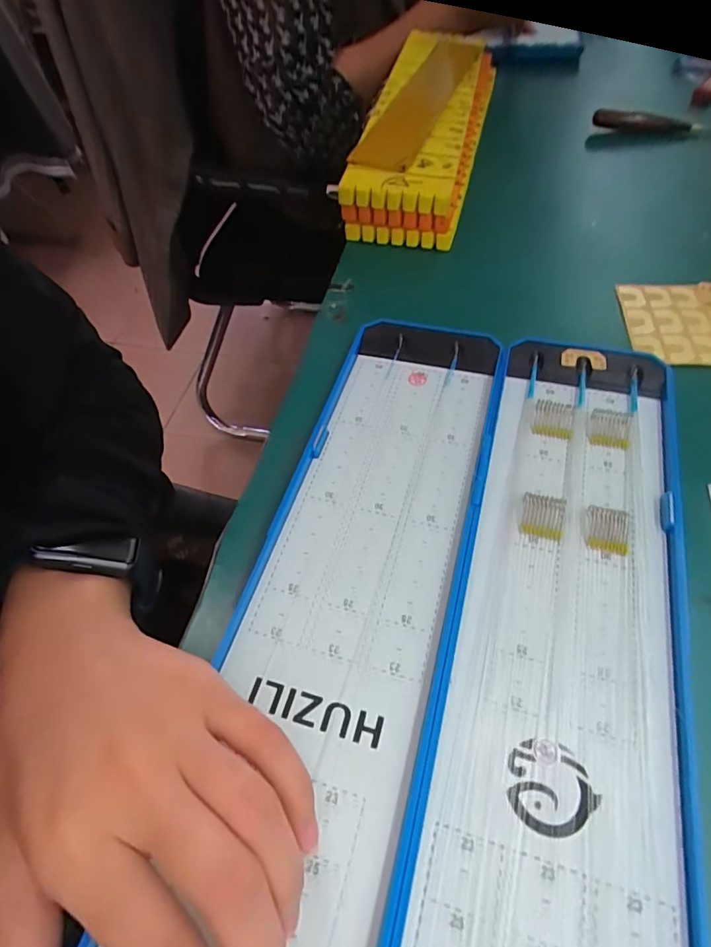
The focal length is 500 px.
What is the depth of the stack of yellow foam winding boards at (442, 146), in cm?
43.2
